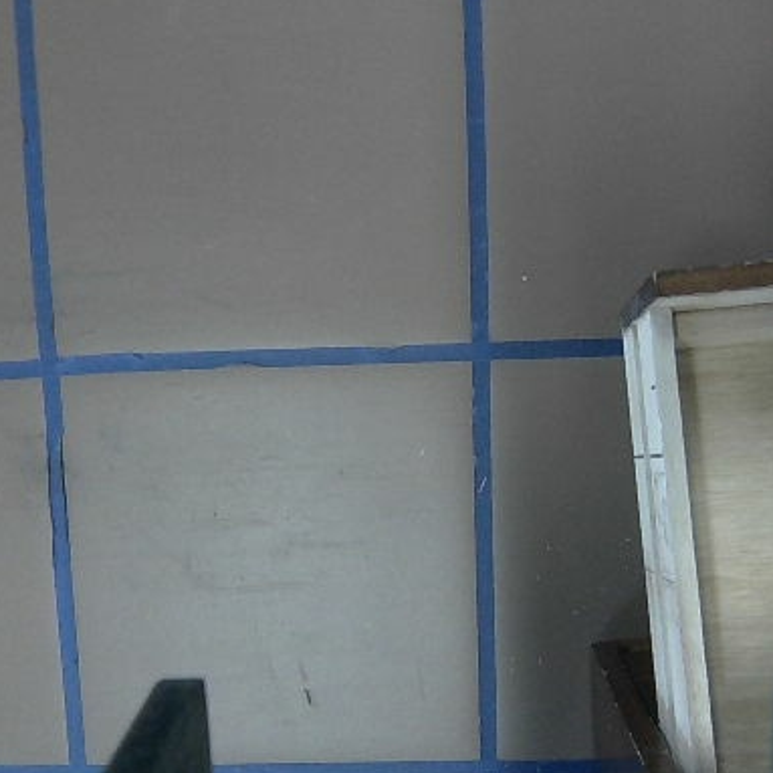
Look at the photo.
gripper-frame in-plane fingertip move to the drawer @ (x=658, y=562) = 7.7 cm right; 4.8 cm down.
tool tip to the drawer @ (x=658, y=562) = 23.2 cm.
